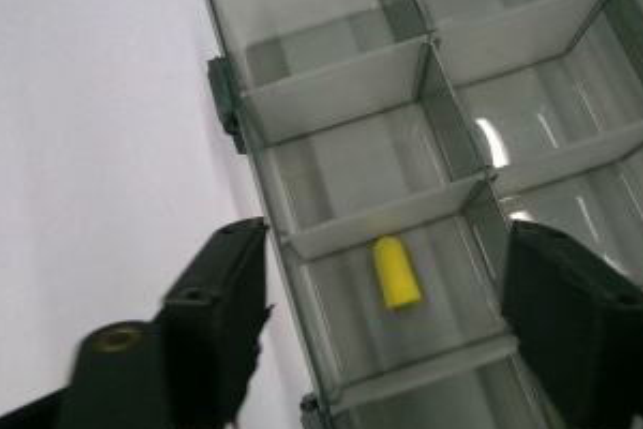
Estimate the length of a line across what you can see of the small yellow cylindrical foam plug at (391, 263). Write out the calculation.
True span ~ 2.3 cm
Endpoints: (383, 239), (404, 302)
Apparent span = sqrt((404 - 383)**2 + (302 - 239)**2) = 66 px
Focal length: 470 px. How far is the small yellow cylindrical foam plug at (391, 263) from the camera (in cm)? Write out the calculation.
Depth = focal length * true span / apparent span = 470 * 2.3 / 66 = 16.4 cm
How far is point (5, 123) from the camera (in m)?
0.20
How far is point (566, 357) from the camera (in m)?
0.08
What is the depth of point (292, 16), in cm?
18.7
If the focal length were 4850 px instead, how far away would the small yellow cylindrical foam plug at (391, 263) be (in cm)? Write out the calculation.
Depth = focal length * true span / apparent span = 4850 * 2.3 / 66 = 169.0 cm
